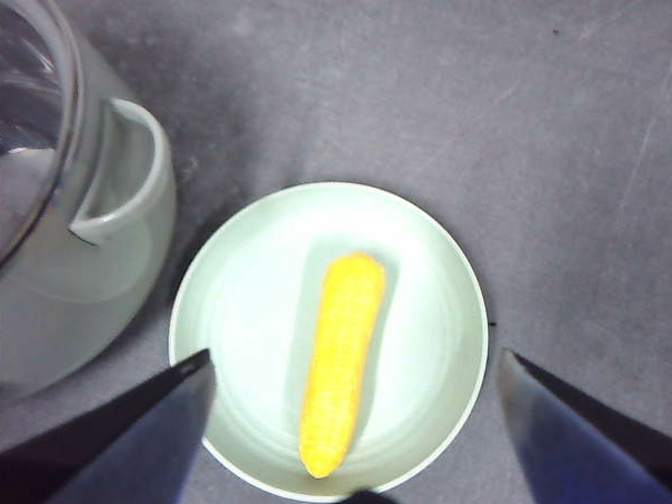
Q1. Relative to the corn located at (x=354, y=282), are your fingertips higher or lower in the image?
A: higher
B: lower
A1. B

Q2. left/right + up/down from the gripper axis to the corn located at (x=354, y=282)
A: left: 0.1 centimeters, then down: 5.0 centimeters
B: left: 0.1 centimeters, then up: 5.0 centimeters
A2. A

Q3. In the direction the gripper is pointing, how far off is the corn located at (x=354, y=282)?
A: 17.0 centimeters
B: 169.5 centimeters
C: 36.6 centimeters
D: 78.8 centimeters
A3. A

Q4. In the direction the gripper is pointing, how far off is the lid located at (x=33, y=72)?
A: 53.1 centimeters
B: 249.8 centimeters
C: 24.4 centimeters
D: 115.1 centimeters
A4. C

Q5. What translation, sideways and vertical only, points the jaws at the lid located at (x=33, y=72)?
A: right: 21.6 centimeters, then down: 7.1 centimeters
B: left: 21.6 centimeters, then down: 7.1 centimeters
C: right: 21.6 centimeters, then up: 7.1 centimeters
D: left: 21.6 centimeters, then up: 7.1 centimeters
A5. D

